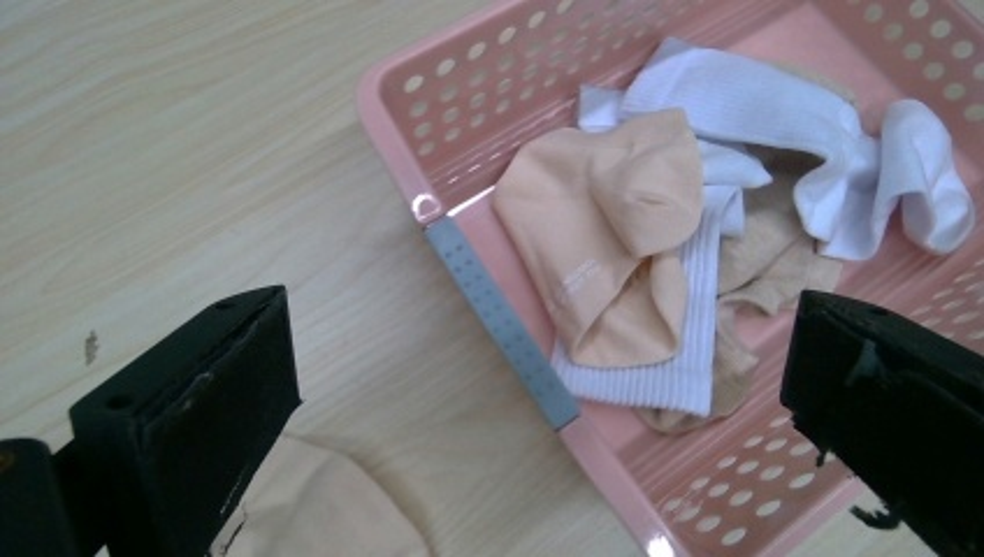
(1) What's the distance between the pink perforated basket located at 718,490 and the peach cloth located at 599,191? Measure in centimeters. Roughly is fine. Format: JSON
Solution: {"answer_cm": 13}
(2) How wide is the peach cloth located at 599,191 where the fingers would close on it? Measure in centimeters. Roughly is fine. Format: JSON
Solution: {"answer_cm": 8}
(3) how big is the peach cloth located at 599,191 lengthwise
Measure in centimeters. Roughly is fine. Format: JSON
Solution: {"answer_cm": 11}
